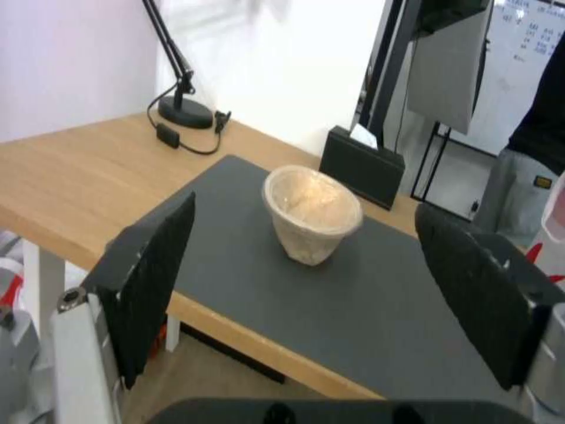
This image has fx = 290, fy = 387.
est. distance the surface at (273, 184) to the surface at (195, 391) (cm):
91.9
depth order the surface at (539, 59) vs the surface at (391, 136) - farther:
surface at (391, 136)
the surface at (245, 388) distance to camera (cm):
117.2
camera range to the surface at (273, 184) (cm):
44.3
the surface at (517, 106) camera distance (cm):
229.5
distance camera to the surface at (348, 299) (cm):
40.2
